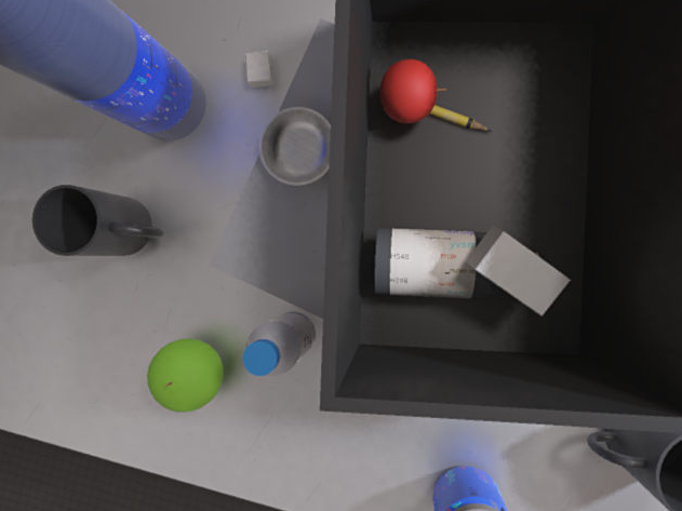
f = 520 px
At what distance from the camera does the mug at column 77, row 223 appear? -> Approx. 57.6 centimetres.
How far away from the viewer does the bowl at column 296, row 146 sit? -> Approx. 58.1 centimetres.
How far back from the lens is the bottle at column 429, row 264? -> Approx. 49.9 centimetres.
What's the distance from my viewpoint to the point at column 445, row 314? -> Approx. 56.4 centimetres.
need distance the bottle at column 429, row 264 to the bowl at column 296, row 146 -> Approx. 20.6 centimetres.
How much distance lies between the point at column 141, row 479 and the mug at column 77, row 223, point to point? -> Approx. 108.2 centimetres.
